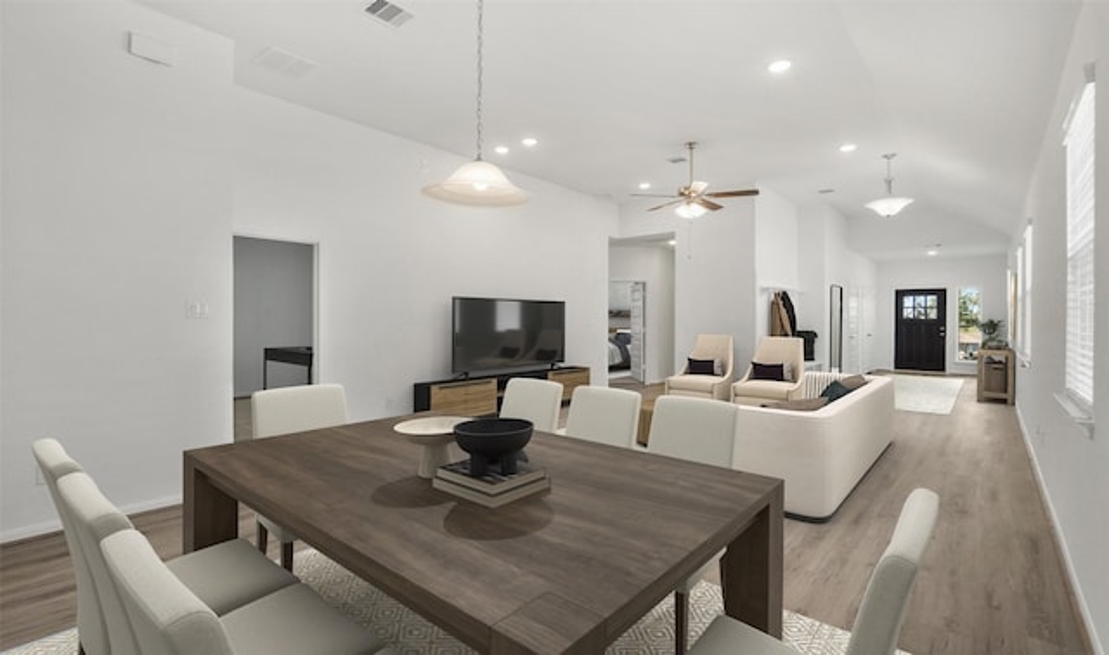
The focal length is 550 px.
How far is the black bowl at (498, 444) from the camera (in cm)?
155.6
